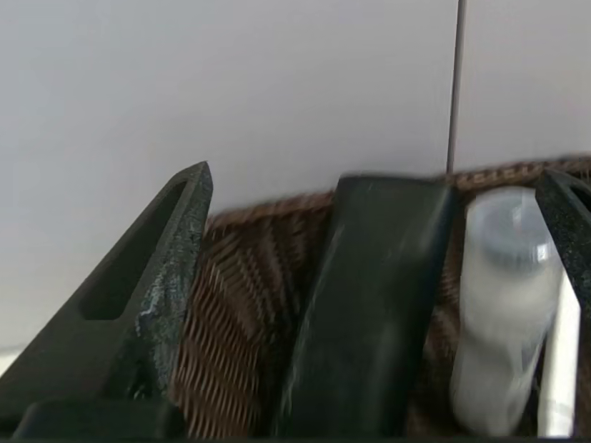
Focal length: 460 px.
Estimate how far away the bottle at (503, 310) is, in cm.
19.0
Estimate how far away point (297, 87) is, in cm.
25.7
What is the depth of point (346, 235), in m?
0.259
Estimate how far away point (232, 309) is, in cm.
29.3
